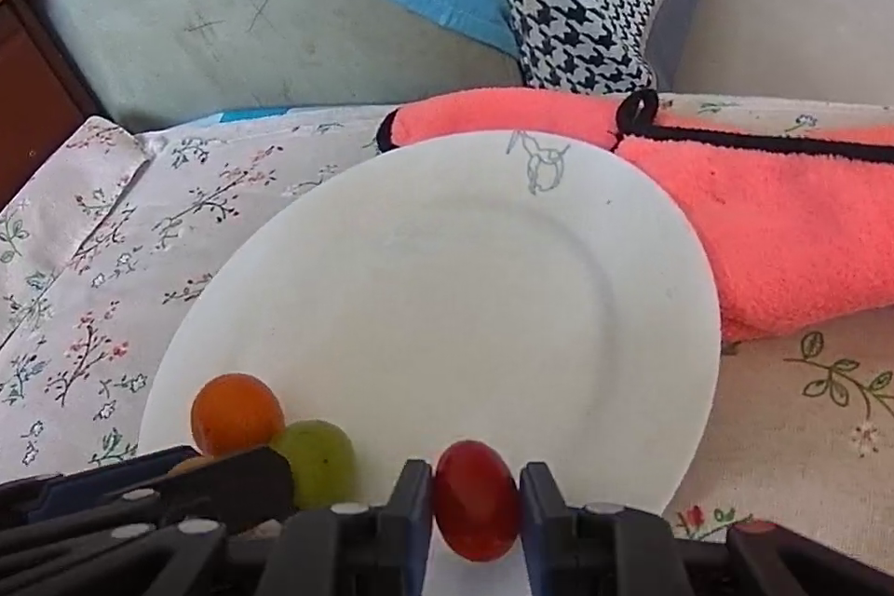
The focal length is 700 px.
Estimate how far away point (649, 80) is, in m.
0.529
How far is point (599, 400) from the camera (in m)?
0.192
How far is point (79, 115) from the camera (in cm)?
45.1
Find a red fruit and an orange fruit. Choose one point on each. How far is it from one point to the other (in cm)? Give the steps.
Red fruit: pixel (477, 500), depth ~ 13.6 cm
Orange fruit: pixel (237, 412), depth ~ 20.9 cm
Offset in the image plane ~ 7.5 cm
Depth offset = 20.9 - 13.6 = 7.3 cm
Total distance = sqrt(offset in the image plane**2 + depth offset**2) = sqrt(7.5**2 + 7.3**2) = 10.5 cm
